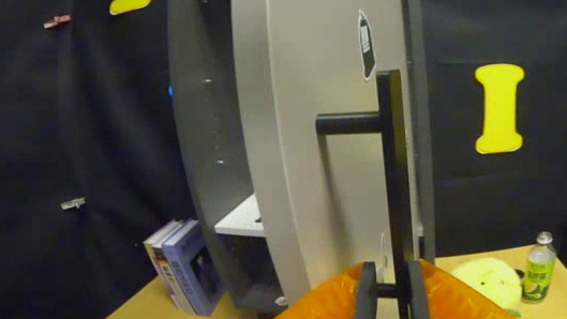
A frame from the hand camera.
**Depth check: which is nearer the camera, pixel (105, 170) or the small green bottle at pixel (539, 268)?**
The small green bottle at pixel (539, 268) is the nearer one.

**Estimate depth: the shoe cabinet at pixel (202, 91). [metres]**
0.602 m, roughly.

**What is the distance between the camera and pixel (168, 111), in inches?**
Close to 42.9 in.

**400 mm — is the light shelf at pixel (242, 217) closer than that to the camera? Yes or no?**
no

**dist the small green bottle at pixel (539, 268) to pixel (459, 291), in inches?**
It comes to 24.6 in.

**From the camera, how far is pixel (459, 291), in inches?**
Approximately 4.1 in.

